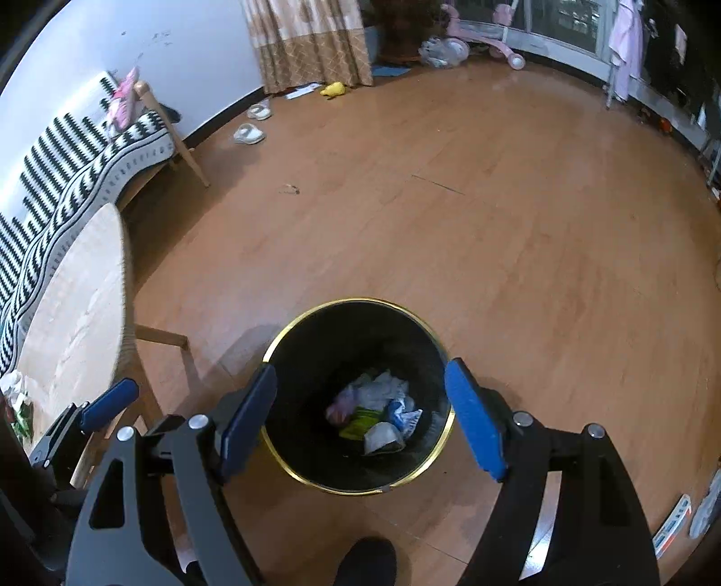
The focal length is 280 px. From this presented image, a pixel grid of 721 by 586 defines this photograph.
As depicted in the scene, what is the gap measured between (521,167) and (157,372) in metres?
1.388

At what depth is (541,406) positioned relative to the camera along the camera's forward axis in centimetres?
45.6

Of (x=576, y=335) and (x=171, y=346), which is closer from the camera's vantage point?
(x=576, y=335)

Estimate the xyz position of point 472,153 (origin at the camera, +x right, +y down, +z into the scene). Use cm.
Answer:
(40.1, -51.3, 85.1)

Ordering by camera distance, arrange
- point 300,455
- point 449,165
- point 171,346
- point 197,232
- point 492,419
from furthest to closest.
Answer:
1. point 197,232
2. point 449,165
3. point 171,346
4. point 300,455
5. point 492,419

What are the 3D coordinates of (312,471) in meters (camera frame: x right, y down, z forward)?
(-0.062, 0.224, 0.294)

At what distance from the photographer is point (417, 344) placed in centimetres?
37.6

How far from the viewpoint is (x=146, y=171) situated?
75.9cm

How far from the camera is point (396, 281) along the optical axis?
25.85 inches

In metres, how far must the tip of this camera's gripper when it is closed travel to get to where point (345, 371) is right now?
0.394

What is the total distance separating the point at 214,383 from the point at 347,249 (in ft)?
1.650

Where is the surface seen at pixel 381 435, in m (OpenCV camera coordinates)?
(0.035, 0.247, 0.441)

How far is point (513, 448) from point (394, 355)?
421 mm

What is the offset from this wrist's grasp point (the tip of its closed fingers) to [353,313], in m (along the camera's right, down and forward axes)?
(-0.013, -0.010, 0.253)

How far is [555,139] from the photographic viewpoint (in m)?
0.852

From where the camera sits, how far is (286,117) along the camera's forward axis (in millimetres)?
1288

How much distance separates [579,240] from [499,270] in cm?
31.4

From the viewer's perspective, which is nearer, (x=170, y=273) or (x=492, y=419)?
(x=492, y=419)

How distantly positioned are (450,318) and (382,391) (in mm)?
223

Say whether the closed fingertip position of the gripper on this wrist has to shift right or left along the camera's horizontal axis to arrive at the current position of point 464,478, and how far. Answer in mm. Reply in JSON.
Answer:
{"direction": "right", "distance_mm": 201}

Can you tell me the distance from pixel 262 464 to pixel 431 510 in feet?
1.230

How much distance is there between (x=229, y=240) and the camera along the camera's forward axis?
850 millimetres

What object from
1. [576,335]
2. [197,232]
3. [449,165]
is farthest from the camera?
[197,232]

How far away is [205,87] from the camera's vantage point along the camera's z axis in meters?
1.255

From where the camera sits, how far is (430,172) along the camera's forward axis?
32.62 inches

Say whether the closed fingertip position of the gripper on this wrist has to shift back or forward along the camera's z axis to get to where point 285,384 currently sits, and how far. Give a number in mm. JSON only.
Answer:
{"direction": "forward", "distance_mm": 252}

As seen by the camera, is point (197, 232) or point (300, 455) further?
point (197, 232)
